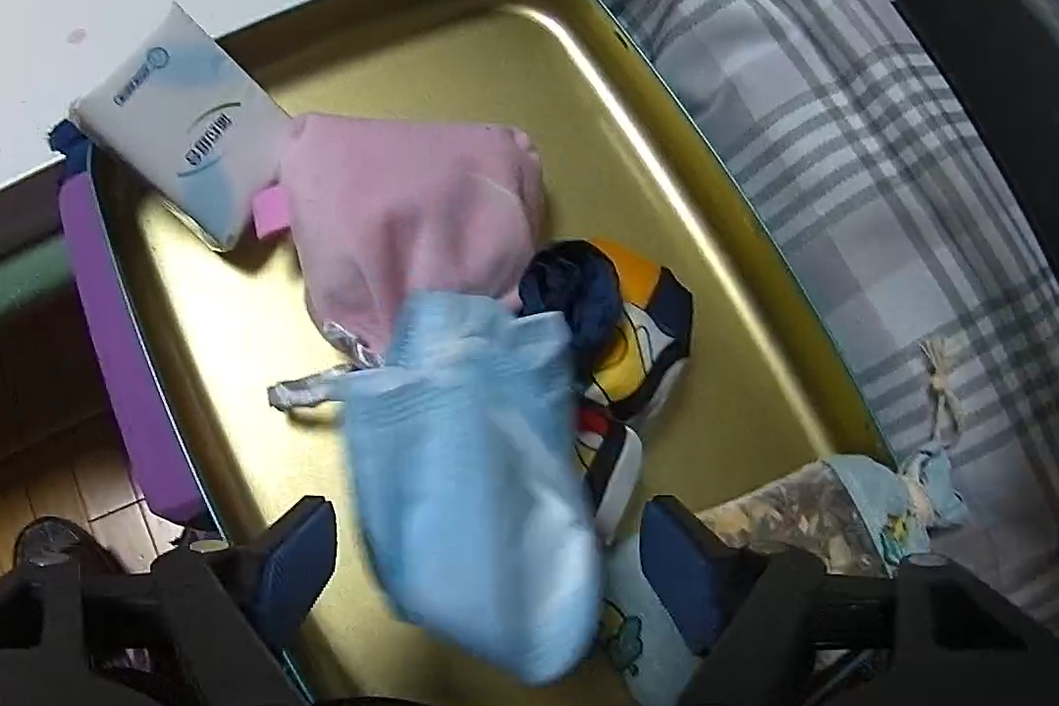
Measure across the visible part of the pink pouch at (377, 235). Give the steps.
True size ≈ 7.3 cm
Edge pixels: (292, 230), (534, 245)
Size in the image = √((534 - 292)² + (245 - 230)²) = 242 px
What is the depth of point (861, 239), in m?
0.223
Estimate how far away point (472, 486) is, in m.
0.144
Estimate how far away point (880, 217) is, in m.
0.218
